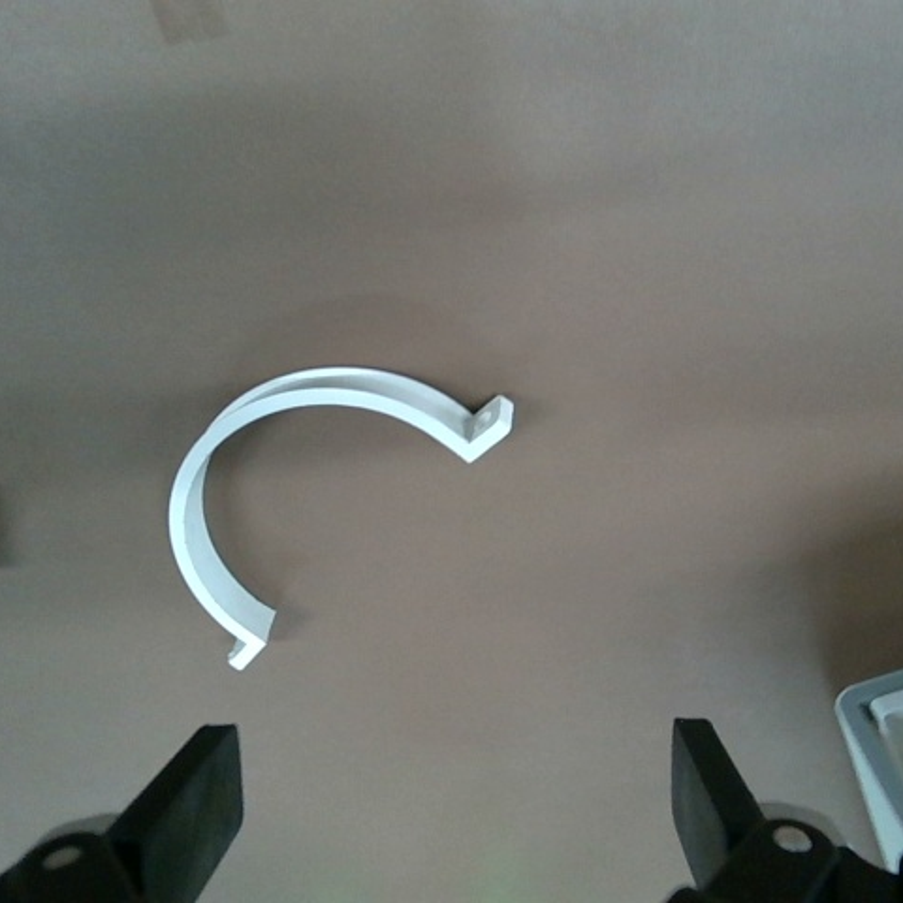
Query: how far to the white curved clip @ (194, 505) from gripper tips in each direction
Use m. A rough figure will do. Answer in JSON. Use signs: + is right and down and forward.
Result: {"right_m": -0.13, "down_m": -0.03, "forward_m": 0.18}
